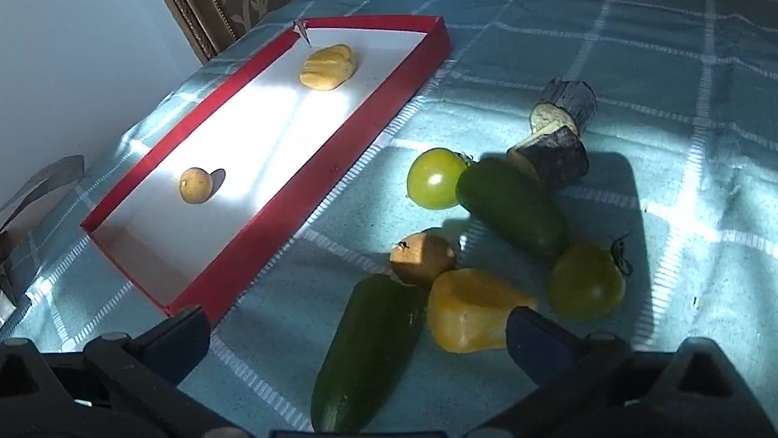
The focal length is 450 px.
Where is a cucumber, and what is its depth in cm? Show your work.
Pixel: (381, 322)
Endpoints: (331, 344), (402, 372)
Apparent size = sqrt((402 - 331)^2 + (372 - 344)^2) = 76 px
True size ≈ 3.3 cm
Distance = focal length * true size / apparent size = 450 * 3.3 / 76 = 19.5 cm
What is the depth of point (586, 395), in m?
0.066
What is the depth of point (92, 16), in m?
0.582
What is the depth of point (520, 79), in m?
0.320
